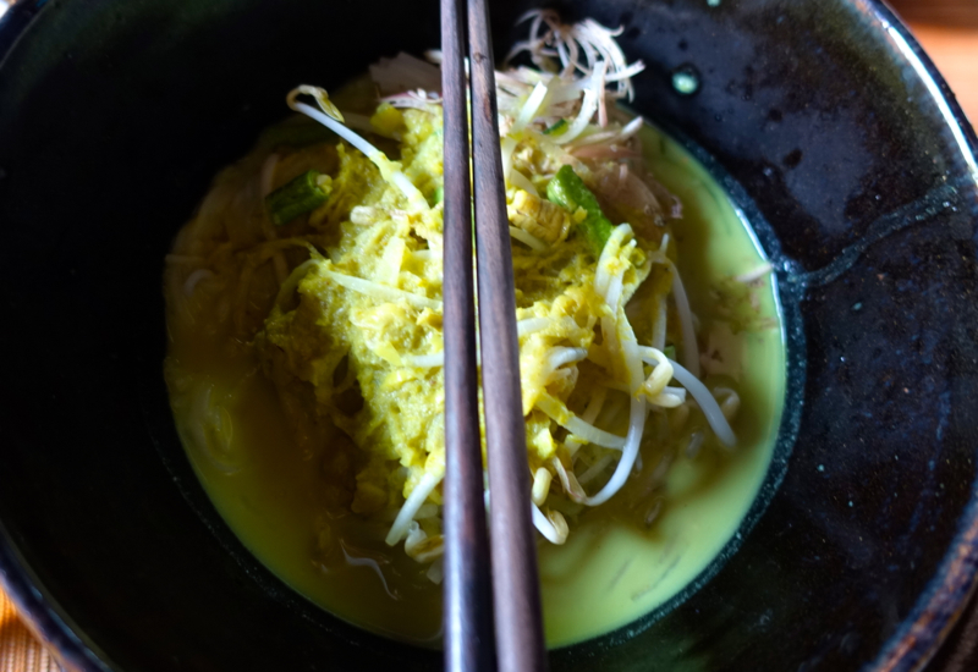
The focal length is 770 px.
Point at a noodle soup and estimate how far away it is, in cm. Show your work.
Pixel: (371, 356)
Edge pixels: (170, 326), (781, 390)
Span in pixels = √((781 - 170)² + (390 - 326)²) = 614 px
Actual span ≈ 13.0 cm
Distance = focal length × actual span / span in pixels = 770 × 13.0 / 614 = 16.3 cm
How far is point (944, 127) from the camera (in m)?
0.147
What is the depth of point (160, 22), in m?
0.152
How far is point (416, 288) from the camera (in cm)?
15.6
